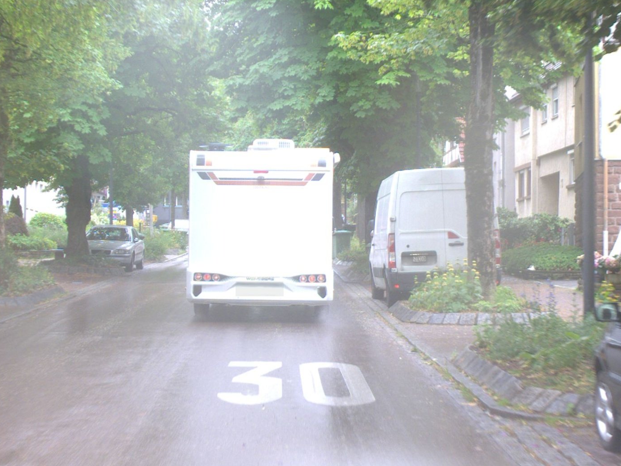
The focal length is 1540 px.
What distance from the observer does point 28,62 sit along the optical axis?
2965 cm

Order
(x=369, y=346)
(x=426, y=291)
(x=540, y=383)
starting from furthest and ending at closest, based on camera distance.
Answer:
(x=426, y=291), (x=369, y=346), (x=540, y=383)

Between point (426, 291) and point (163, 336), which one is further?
point (426, 291)

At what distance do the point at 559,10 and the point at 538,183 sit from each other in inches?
2003

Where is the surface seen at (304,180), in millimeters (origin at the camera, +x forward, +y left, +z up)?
(22986, 93, 779)

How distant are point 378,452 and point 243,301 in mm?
12802

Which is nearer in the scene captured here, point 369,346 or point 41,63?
point 369,346

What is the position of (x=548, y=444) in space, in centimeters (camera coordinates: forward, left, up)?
(1086, -168, -148)

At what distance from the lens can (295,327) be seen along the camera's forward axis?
22.8 metres

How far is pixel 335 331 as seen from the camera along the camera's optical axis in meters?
21.7

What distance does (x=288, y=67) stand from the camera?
120 ft

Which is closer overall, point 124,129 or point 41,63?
point 41,63

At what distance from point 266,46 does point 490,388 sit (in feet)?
81.3

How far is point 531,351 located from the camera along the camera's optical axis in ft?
49.5

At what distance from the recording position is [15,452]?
1010 centimetres

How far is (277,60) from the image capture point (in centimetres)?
3709

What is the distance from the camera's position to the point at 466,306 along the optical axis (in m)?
23.0

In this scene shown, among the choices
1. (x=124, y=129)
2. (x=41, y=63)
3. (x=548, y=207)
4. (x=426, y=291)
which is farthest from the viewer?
(x=548, y=207)

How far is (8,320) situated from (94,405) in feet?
35.4

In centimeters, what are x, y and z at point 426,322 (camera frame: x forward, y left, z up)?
(2313, -173, -133)

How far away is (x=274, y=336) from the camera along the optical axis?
23.0 metres

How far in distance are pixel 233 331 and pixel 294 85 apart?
1411 cm

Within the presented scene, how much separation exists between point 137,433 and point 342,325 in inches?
476
